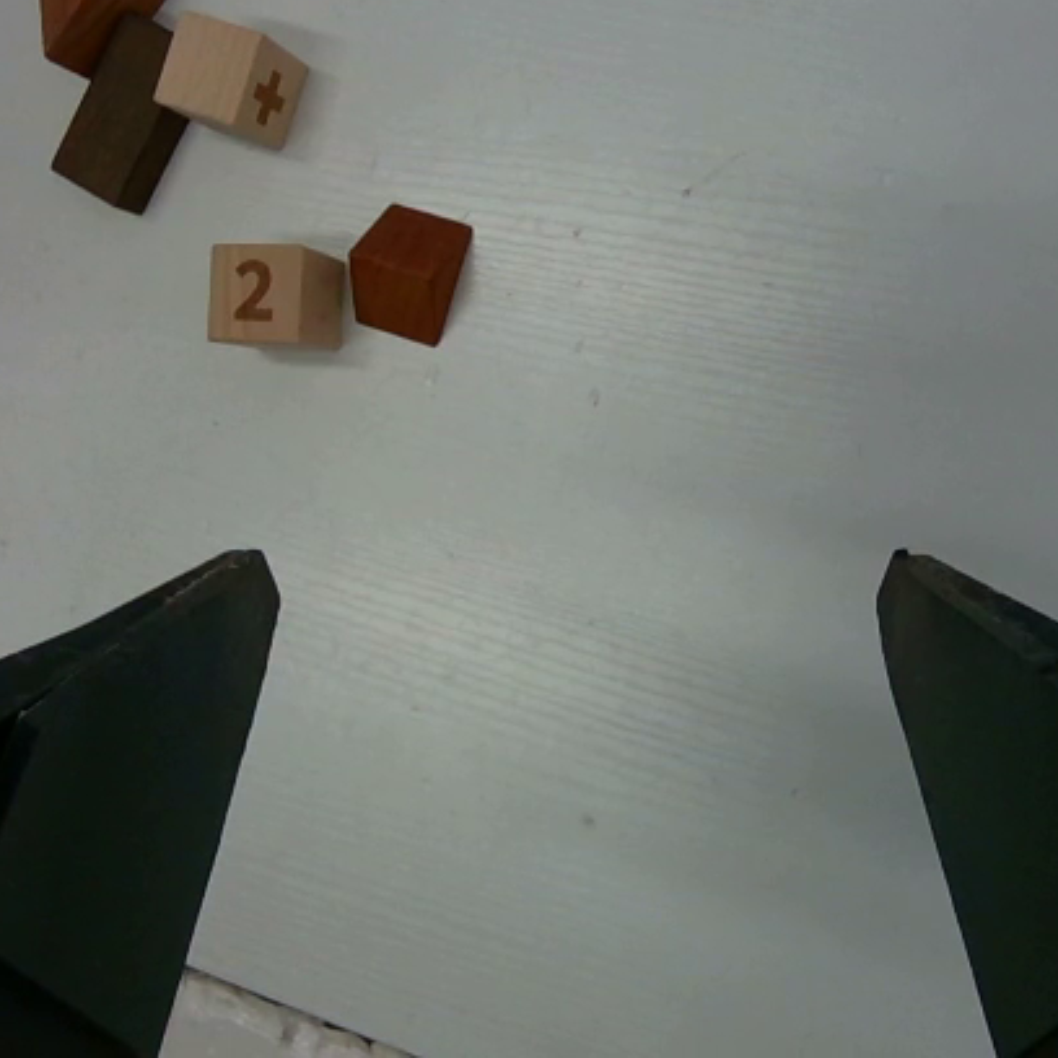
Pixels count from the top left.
Looking at the picture, what's the actual width of the dark brown block at (408, 260)?
~0.033 m.
the numbered cube at (276, 294), width
~0.038 m.
What is the distance between the camera and the numbered cube at (276, 294)?
~0.303 m.
What distance is the dark brown block at (408, 260) from the camera at?
~0.306 m.
